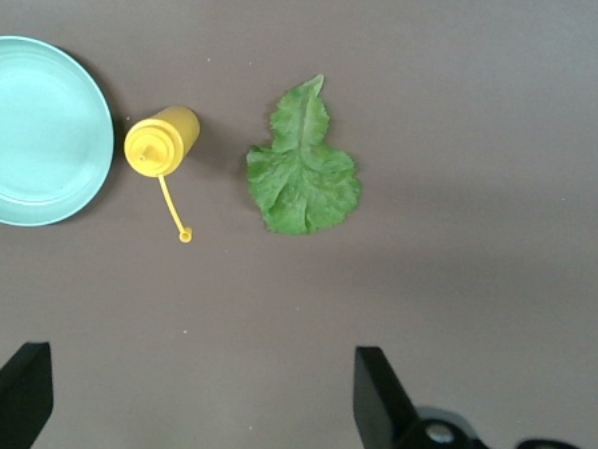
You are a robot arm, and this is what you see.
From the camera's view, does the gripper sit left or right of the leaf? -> left
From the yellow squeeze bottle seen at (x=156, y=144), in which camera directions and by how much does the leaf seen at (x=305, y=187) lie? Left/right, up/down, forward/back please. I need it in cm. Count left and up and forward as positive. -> (-13.4, -3.8, 15.2)
